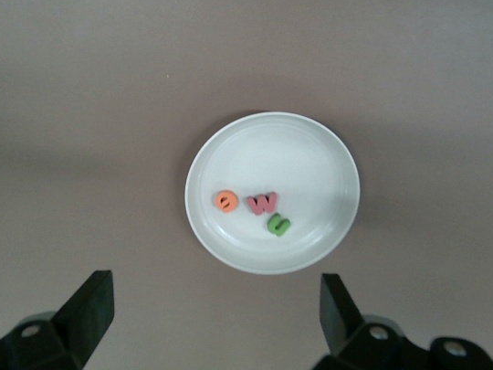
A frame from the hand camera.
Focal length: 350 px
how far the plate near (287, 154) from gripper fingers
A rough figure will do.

26 cm

